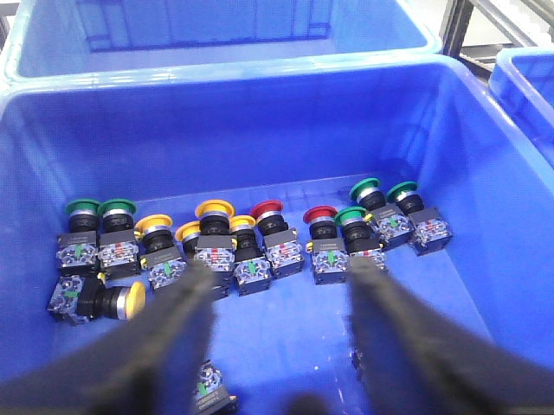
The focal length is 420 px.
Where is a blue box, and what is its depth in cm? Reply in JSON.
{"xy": [74, 39], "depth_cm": 60.0}
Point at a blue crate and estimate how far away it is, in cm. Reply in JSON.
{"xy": [522, 79], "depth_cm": 40.7}
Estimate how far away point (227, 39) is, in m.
0.715
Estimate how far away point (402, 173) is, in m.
0.527
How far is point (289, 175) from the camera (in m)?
0.507
